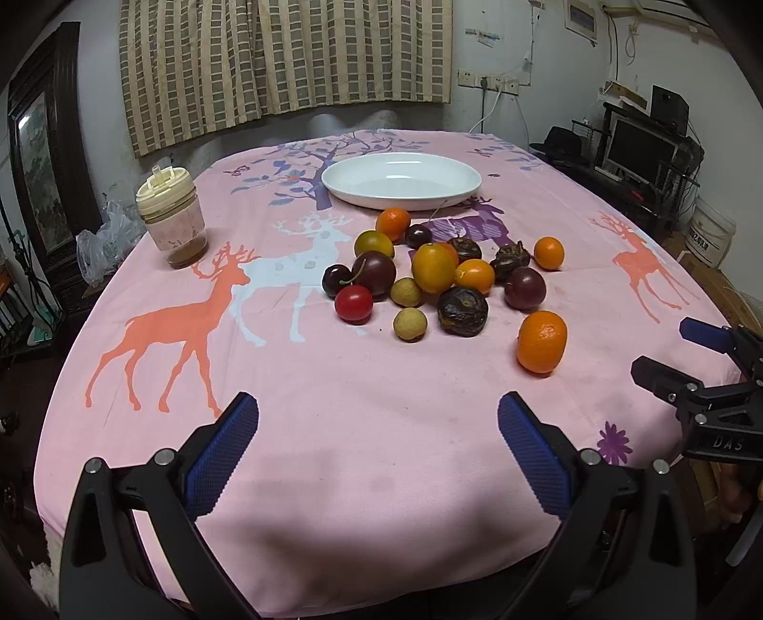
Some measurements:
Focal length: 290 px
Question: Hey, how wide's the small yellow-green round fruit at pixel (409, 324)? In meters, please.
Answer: 0.026 meters

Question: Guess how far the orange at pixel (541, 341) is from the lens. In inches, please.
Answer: 7.0 inches

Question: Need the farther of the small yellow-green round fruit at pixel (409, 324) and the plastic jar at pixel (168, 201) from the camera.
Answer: the plastic jar

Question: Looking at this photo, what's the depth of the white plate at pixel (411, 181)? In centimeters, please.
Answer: 46.9 centimeters

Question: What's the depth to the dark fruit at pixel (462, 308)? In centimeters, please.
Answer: 22.5 centimeters

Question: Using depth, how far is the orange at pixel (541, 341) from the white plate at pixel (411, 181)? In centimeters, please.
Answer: 38.5 centimeters

